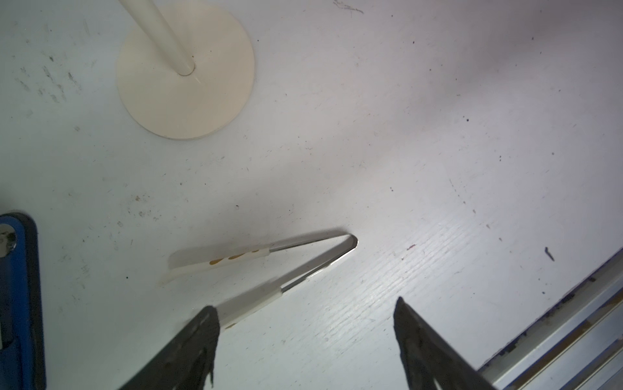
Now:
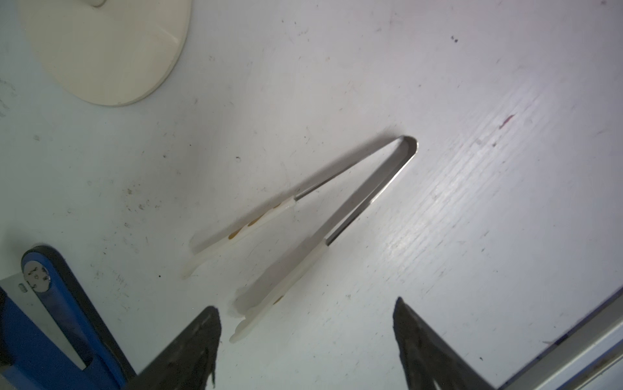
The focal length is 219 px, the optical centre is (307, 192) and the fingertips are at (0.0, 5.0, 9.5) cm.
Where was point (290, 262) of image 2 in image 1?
[247, 299]
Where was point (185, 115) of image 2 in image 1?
[211, 163]
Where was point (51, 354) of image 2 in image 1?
out of view
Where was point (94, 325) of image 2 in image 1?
[32, 307]
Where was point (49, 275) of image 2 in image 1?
[16, 243]
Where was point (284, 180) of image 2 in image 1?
[265, 234]
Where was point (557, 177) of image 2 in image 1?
[434, 292]
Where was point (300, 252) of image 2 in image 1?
[258, 292]
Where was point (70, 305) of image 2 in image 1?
[15, 280]
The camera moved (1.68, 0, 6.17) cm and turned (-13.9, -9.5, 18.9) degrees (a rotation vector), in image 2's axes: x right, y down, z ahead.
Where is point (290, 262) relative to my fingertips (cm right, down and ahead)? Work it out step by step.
Match in image 1: (247, 299)
Lens distortion: small, but non-square pixels can throw off triangulation
Depth ≈ 16.5 cm
Right of the camera ≈ -1.3 cm
Down from the camera ≈ 5.0 cm
From the fingertips = (right, down, depth) − fingertips = (-1.3, 5.0, 16.5) − (0.0, 5.0, 9.5) = (-1.3, 0.0, 7.0) cm
Is that point where the fingertips would close? no
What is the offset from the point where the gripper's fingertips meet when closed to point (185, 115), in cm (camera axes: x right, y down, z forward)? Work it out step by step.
Match in image 1: (211, 163)
Lens distortion: small
With the camera's turn undone = (211, 163) rotated by (13.9, 9.5, -18.9) degrees = (235, 138)
Disparity in x = 235 − 185 = 50 px
Pixels from centre = 235 − 307 = -72 px
Depth = (focal length × move right − pixels from centre × move ahead) / disparity = (219 × 1.68 − (-72) × 6.17) / 50 = (367.92 − (-444.24)) / 50 = 812.16 / 50 = 16.2 cm
Right of the camera ≈ -9.1 cm
Down from the camera ≈ -5.3 cm
From the fingertips = (right, down, depth) − fingertips = (-9.1, -5.3, 16.2) − (0.0, 5.0, 9.5) = (-9.1, -10.3, 6.7) cm
Is that point where the fingertips would close? no
